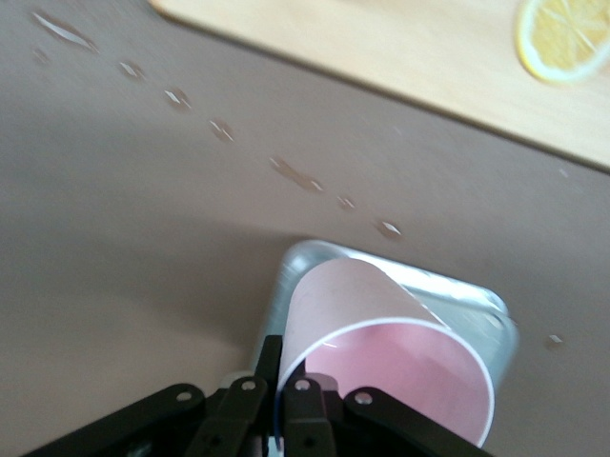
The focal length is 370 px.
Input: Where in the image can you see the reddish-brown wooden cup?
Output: I'd need a view that shows the reddish-brown wooden cup, and this one doesn't.
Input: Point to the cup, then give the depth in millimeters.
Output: (382, 358), 186 mm
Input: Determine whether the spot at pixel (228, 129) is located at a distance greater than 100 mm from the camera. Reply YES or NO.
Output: YES
